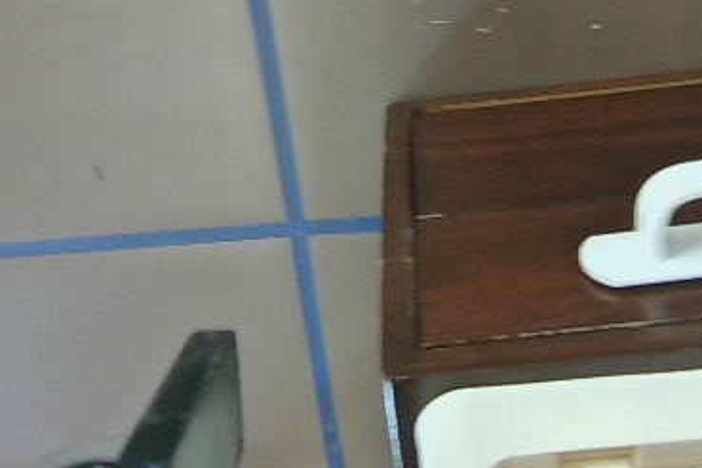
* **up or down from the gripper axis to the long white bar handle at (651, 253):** down
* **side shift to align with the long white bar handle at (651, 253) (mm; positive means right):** 58
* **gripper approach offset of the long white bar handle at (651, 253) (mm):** 147
